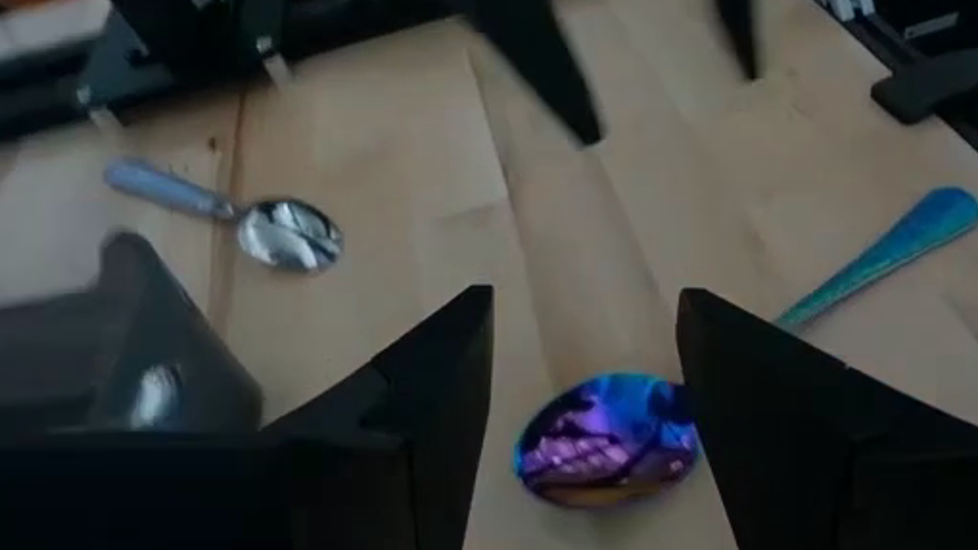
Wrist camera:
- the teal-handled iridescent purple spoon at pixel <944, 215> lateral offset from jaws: 14.6 cm right
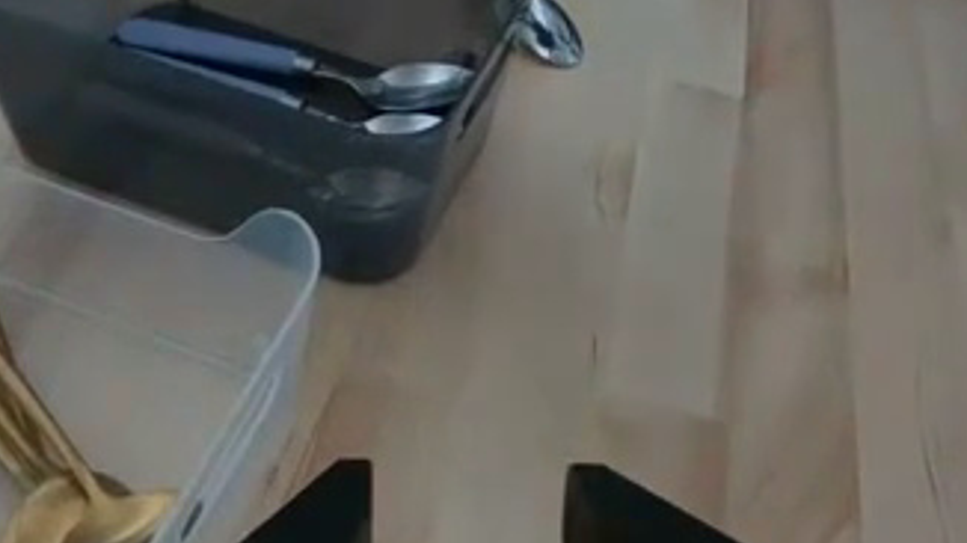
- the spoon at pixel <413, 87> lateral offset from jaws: 0.4 cm left
